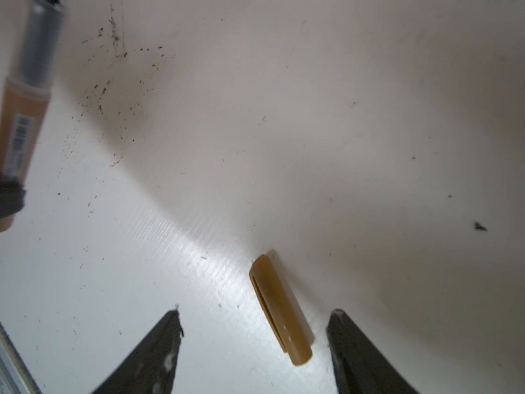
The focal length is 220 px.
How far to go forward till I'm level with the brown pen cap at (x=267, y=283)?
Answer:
Still 1.4 in.
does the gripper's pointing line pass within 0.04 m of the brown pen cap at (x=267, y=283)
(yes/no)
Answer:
Yes.
